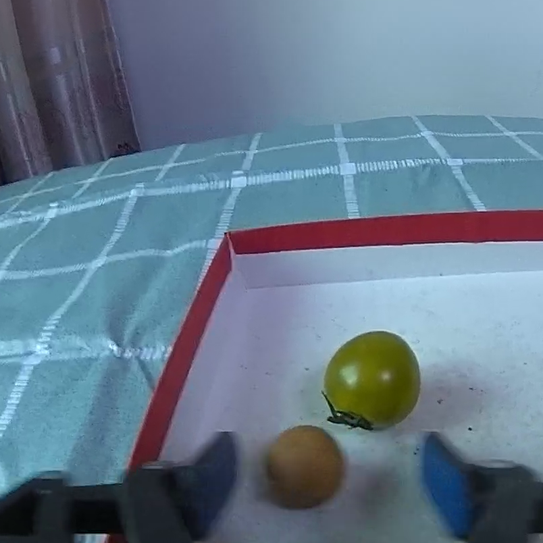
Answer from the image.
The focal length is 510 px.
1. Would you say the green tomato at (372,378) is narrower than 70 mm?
yep
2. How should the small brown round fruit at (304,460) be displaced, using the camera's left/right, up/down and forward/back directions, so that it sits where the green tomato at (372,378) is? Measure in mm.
right: 22 mm, up: 22 mm, forward: 24 mm
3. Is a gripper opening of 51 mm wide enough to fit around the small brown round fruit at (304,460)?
yep
